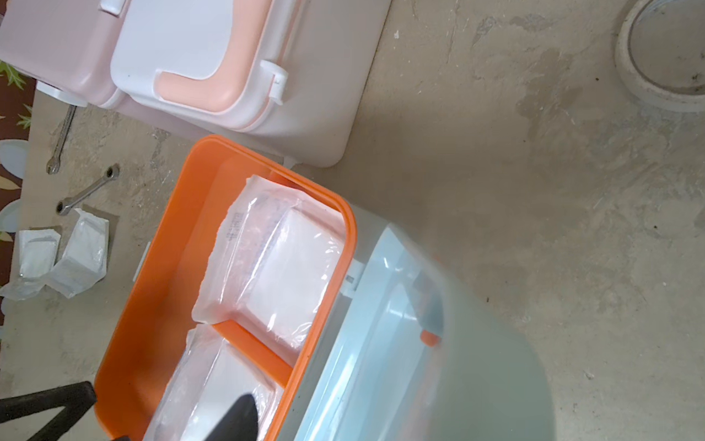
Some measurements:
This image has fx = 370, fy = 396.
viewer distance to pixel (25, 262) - 60.7 cm
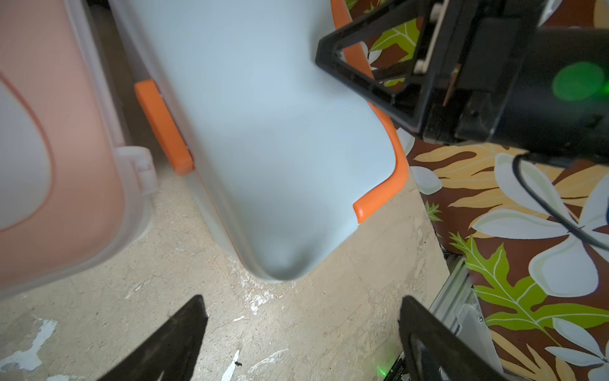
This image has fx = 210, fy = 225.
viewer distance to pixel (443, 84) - 9.3 cm
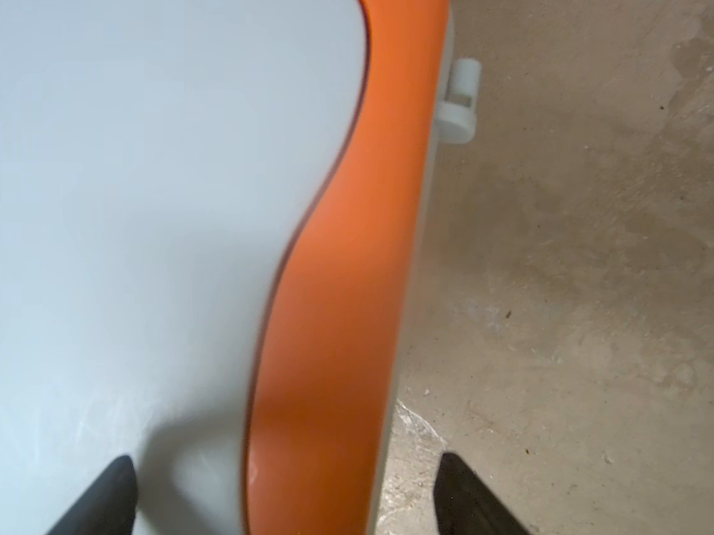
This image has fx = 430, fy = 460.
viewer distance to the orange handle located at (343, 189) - 9.2 cm
